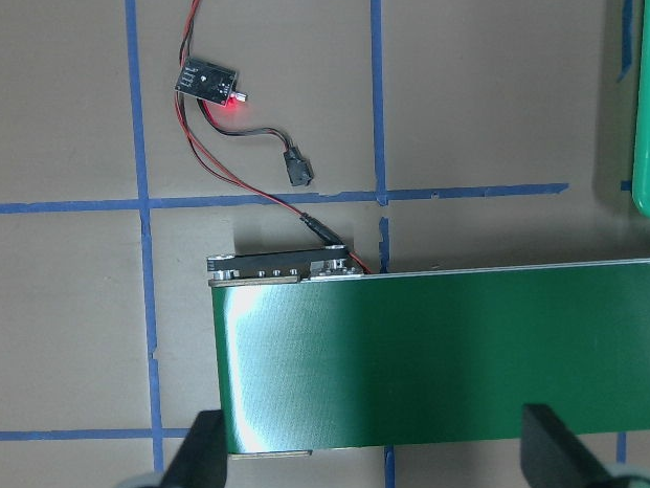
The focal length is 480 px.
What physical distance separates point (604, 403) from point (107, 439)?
1.610ft

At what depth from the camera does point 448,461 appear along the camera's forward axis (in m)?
0.51

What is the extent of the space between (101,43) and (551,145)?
45.9 cm

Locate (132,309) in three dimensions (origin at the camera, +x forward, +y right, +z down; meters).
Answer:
(0.504, -0.199, 0.068)

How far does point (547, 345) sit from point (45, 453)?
521 mm

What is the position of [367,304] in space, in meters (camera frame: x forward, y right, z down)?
(0.422, 0.037, 0.052)

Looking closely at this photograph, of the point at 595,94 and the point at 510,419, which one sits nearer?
the point at 510,419

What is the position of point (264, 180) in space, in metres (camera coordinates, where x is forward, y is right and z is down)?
(0.489, -0.061, -0.064)

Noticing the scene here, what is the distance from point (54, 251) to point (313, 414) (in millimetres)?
311

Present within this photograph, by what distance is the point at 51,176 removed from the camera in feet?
1.62

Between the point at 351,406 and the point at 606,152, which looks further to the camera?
the point at 606,152

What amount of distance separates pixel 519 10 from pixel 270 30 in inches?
9.64

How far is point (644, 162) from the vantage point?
0.45 metres

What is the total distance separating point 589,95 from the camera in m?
0.47

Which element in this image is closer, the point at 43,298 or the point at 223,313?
the point at 223,313

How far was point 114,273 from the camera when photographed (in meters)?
0.50

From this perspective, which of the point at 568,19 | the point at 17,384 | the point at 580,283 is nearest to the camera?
the point at 580,283

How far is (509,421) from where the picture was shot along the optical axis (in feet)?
1.40

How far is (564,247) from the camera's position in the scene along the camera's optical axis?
48.5 centimetres

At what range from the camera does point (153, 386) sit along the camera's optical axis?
510 mm

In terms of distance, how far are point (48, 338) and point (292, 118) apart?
34.1cm

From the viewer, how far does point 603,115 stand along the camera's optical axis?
474mm

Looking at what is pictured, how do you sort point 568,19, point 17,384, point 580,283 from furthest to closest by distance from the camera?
point 17,384 → point 568,19 → point 580,283
